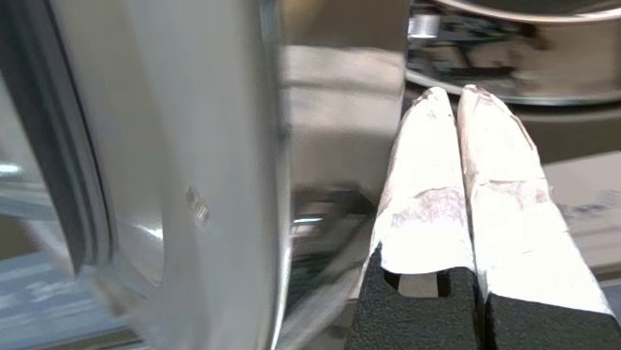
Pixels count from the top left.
Prompt: Distance of the surface at (440, 62) from the lens? Round it.
Response: About 43 cm.

Prompt: What's the depth to the surface at (7, 280)? Round it.
Response: About 62 cm.

Prompt: Find the distance between the surface at (577, 196) and the camera. Round it.
Response: About 44 cm.

Prompt: Please tell me the depth of the surface at (596, 166) as seen from the camera. Round it.
Response: About 43 cm.

Prompt: What depth would a depth sensor at the camera report for the surface at (556, 102)? Round it.
Response: About 42 cm.

Prompt: Camera distance of the surface at (578, 139)? Round it.
Response: About 43 cm.

Prompt: Tell me the distance between the camera and the surface at (529, 35). Round it.
Response: About 40 cm.

